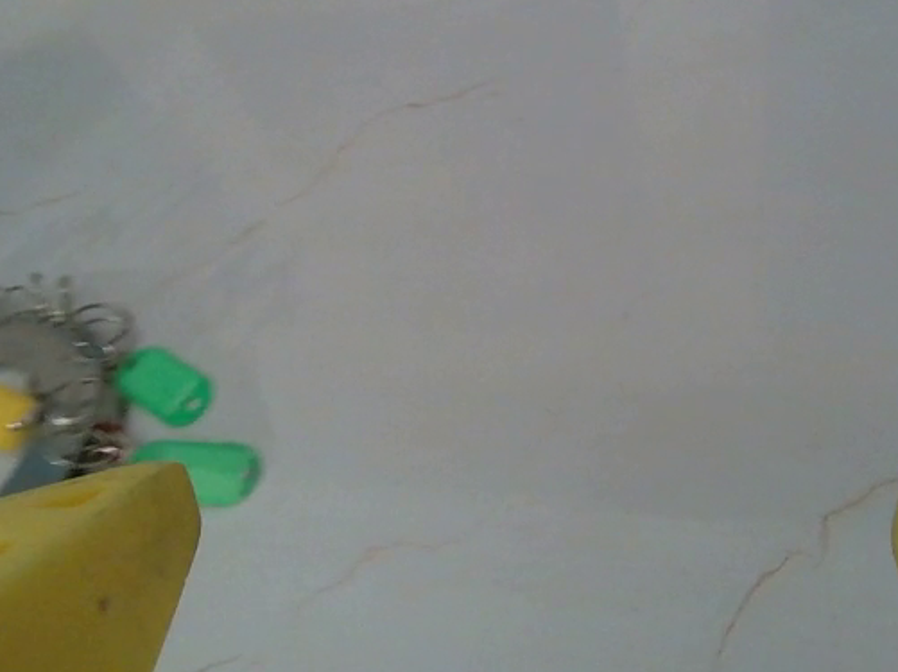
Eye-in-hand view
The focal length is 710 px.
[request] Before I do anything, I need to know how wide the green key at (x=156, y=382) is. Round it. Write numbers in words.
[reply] Two centimetres.
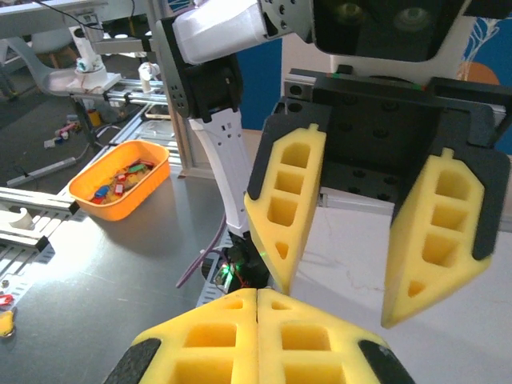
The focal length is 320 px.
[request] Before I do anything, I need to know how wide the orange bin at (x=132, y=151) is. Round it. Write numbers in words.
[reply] Twenty-five centimetres.
